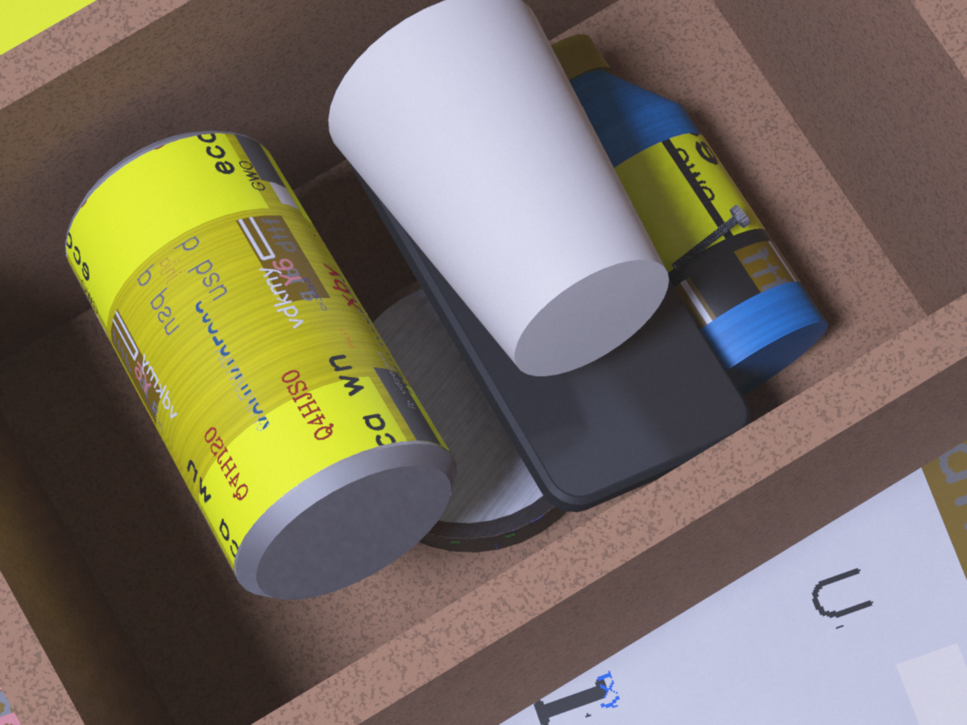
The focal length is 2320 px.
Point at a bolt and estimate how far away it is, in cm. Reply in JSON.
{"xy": [714, 236], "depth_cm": 70.1}
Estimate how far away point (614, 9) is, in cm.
78.3
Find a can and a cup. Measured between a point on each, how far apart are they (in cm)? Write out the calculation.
Can: at (258, 366), depth ≈ 60.8 cm
Cup: at (501, 180), depth ≈ 61.8 cm
Difference across the image ≈ 8.1 cm
Depth difference = 61.8 - 60.8 = 1.0 cm
Distance = sqrt(difference across the image^2 + depth difference^2) = sqrt(8.1^2 + 1.0^2) = 8.2 cm
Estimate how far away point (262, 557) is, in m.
0.603
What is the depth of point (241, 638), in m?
0.738
